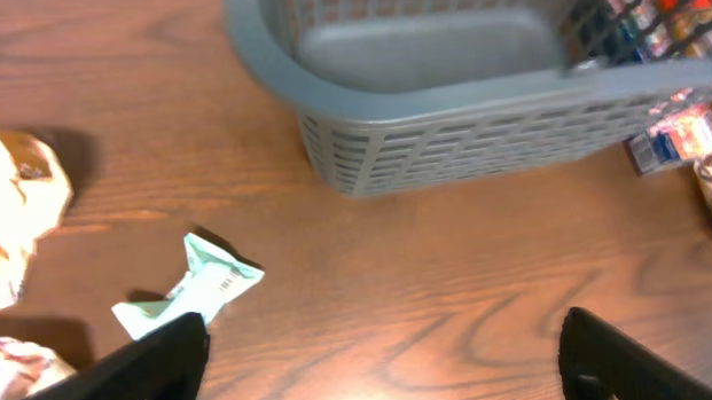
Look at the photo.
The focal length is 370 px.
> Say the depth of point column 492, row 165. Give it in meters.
0.395 meters
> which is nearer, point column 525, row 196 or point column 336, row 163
point column 336, row 163
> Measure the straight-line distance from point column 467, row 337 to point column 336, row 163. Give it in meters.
0.252 meters
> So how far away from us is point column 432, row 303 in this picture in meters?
0.414 meters
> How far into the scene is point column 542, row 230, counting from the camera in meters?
0.452 meters
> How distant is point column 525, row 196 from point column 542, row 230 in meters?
0.047 meters
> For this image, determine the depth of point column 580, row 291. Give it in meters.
0.434 meters
